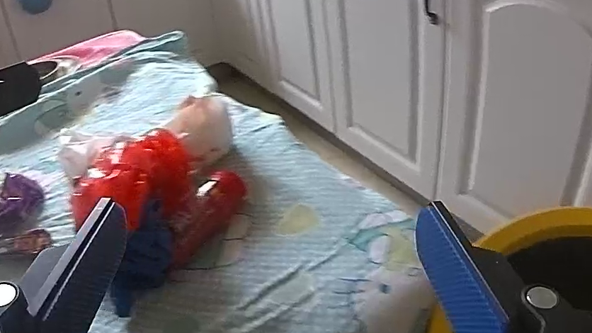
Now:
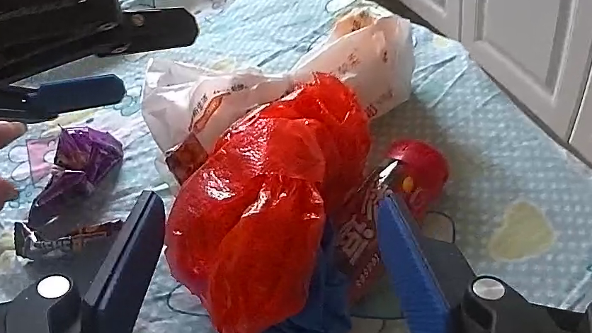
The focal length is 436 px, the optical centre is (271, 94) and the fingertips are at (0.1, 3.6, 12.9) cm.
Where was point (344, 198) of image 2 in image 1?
[172, 197]
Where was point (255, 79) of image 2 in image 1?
[127, 139]
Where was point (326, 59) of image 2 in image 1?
[170, 125]
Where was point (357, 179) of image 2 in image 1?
[180, 186]
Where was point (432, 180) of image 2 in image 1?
[232, 191]
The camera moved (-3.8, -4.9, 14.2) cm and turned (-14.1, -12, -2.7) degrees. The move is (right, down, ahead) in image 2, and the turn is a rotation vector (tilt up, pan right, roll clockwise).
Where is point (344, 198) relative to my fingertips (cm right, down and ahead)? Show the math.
Same point in image 1: (172, 197)
Lens distortion: small
Without the rotation = (172, 197) rotated by (14.1, 12, 2.7) degrees = (265, 84)
Shift in y = 84 - 198 = -114 px
Pixels from centre = 84 - 94 = -10 px
Depth = (focal length * move down - pixels from centre * move ahead) / shift = (436 * (-4.9) - (-10) * 14.2) / (-114) = (-2136.4 - (-142)) / (-114) = -1994.4 / (-114) = 17.5 cm
Right of the camera = (x - centre x) * depth / focal length = (344 - 271) * 17.5 / 436 = 2.9 cm
Down from the camera = (y - centre y) * depth / focal length = (198 - 94) * 17.5 / 436 = 4.2 cm
Offset = (right, down, depth) - fingertips = (2.9, 4.2, 17.5) - (0.1, 3.6, 12.9) = (2.8, 0.6, 4.6) cm
Between the fingers? no
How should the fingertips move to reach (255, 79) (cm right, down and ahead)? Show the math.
Same point in image 1: (127, 139)
Lens distortion: small
Without the rotation = (127, 139) rotated by (14.1, 12, 2.7) degrees = (223, 27)
Shift in y = 27 - 79 = -52 px
Pixels from centre = 27 - 94 = -67 px
Depth = (focal length * move down - pixels from centre * move ahead) / shift = (436 * (-4.9) - (-67) * 14.2) / (-52) = (-2136.4 - (-951.4)) / (-52) = -1185 / (-52) = 22.8 cm
Right of the camera = (x - centre x) * depth / focal length = (255 - 271) * 22.8 / 436 = -0.8 cm
Down from the camera = (y - centre y) * depth / focal length = (79 - 94) * 22.8 / 436 = -0.8 cm
Offset = (right, down, depth) - fingertips = (-0.8, -0.8, 22.8) - (0.1, 3.6, 12.9) = (-0.9, -4.4, 9.9) cm
Between the fingers? no
